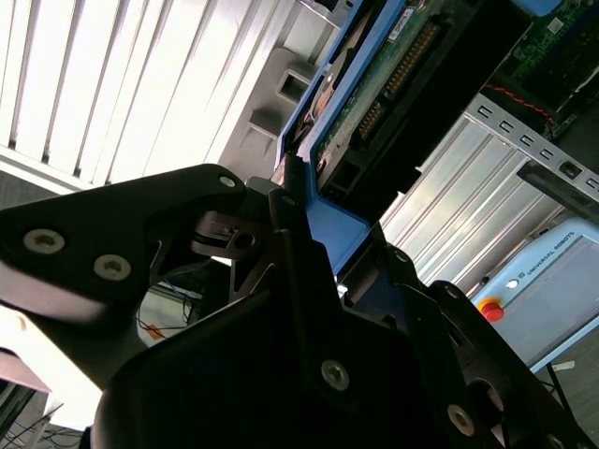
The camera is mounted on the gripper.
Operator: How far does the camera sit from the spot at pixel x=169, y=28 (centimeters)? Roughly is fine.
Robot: 39 cm
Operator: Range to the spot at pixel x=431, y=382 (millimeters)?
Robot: 75 mm
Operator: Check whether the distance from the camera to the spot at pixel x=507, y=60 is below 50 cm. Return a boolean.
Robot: true
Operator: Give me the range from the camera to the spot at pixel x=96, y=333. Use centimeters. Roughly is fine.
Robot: 7 cm
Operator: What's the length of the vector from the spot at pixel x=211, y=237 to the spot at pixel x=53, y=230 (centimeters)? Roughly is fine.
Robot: 4 cm
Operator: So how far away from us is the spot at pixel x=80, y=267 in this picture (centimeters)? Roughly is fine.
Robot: 7 cm
